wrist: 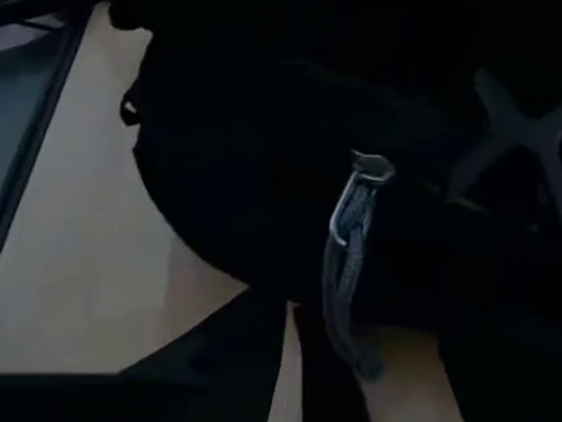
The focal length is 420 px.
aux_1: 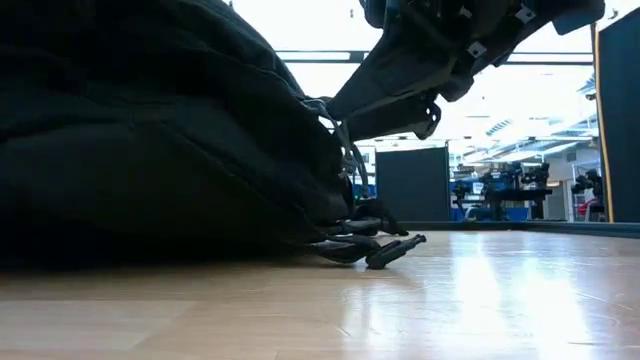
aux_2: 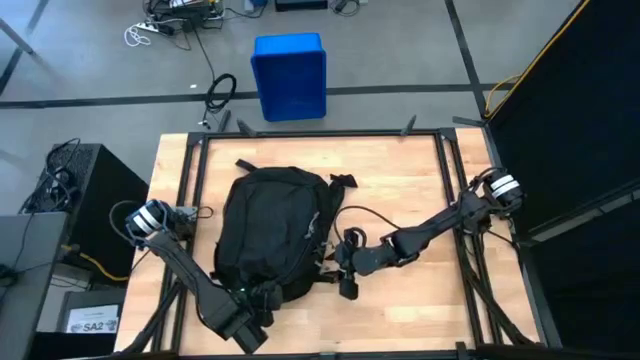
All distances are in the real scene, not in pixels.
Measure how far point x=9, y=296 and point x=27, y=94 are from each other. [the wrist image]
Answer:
Close to 21 cm.
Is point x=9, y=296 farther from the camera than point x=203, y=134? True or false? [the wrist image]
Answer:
true
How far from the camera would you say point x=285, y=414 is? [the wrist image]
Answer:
Roughly 19 cm.
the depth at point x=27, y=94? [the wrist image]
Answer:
About 39 cm.
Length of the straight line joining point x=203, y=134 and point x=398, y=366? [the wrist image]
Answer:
I get 13 cm.
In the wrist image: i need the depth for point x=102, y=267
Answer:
I'd estimate 26 cm.
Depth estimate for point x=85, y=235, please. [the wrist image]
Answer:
28 cm.
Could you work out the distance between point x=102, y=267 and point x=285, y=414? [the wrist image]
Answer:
14 cm or so.
